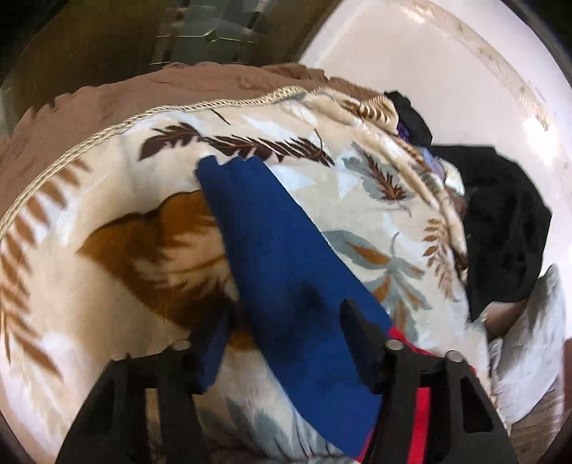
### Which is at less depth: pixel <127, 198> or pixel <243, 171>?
Pixel <127, 198> is nearer.

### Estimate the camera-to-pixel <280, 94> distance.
It's roughly 24.0 cm from the lens.

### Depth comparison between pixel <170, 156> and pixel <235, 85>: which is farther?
pixel <235, 85>

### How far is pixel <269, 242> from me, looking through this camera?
Roughly 11.3 cm from the viewpoint.

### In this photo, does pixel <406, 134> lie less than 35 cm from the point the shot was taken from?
nope

